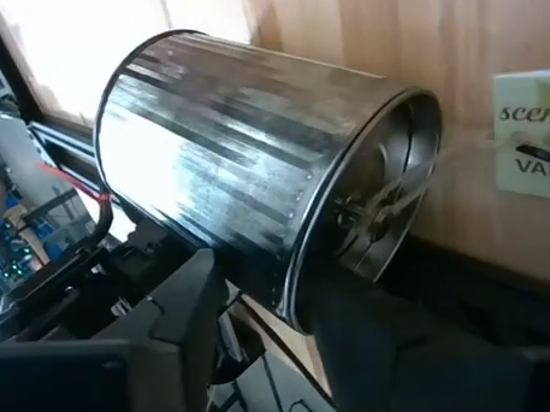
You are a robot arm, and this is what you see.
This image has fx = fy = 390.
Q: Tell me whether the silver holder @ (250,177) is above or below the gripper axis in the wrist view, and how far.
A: 29 millimetres up.
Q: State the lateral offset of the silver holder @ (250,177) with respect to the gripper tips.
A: Around 5 millimetres to the left.
